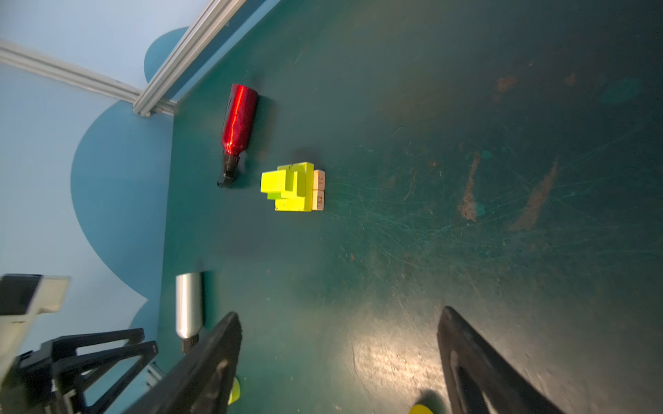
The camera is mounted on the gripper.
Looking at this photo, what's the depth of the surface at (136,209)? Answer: The z-distance from the camera to the surface at (136,209) is 669 millimeters.
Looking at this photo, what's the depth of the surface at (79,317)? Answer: The z-distance from the camera to the surface at (79,317) is 570 millimeters.
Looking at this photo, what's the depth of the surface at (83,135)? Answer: The z-distance from the camera to the surface at (83,135) is 611 millimeters.
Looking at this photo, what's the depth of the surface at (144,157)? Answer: The z-distance from the camera to the surface at (144,157) is 695 millimeters.
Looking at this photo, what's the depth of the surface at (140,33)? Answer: The z-distance from the camera to the surface at (140,33) is 515 millimeters.
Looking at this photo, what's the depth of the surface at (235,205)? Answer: The z-distance from the camera to the surface at (235,205) is 457 millimeters.
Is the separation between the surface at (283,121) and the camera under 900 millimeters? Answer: yes
